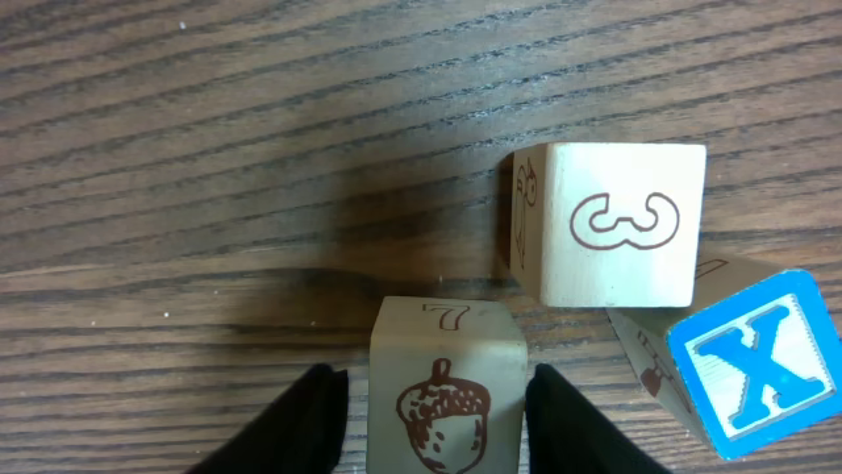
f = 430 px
**Question:** In the gripper frame, how far must I translate up or down so I'm aligned with the blue-faced cube located at (734, 356), in mm? Format: JSON Count down as positive.
**Answer:** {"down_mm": -16}

**Question:** right shift needed to reach the blue-faced cube located at (734, 356)? Format: JSON
**Answer:** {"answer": true}

**Question:** To have my jaws aim straight at the white picture cube located at (449, 344), which way in my camera view: up or down? Format: JSON
**Answer:** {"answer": "up"}

**Question:** How far left/right must the TCP travel to sit in line with the white picture cube located at (449, 344), in mm? Format: JSON Count right as positive.
**Answer:** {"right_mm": 6}

**Question:** Work out how far the white picture cube located at (449, 344) is from the camera's viewpoint. Answer in mm. Format: JSON
**Answer:** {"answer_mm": 84}

